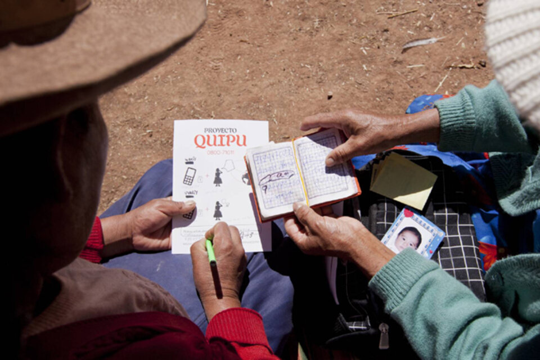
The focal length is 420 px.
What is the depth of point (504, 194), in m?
0.577
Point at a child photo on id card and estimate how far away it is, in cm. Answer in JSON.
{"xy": [413, 234], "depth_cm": 59.7}
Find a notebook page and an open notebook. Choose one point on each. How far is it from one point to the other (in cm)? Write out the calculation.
Notebook page: pixel (275, 178), depth ~ 62.7 cm
Open notebook: pixel (299, 174), depth ~ 63.0 cm
Difference in the image plane ~ 3.7 cm
Depth difference = 63.0 - 62.7 = 0.3 cm
Total distance = sqrt(difference in the image plane**2 + depth difference**2) = sqrt(3.7**2 + 0.3**2) = 3.7 cm
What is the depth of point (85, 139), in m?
0.321
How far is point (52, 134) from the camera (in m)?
0.296
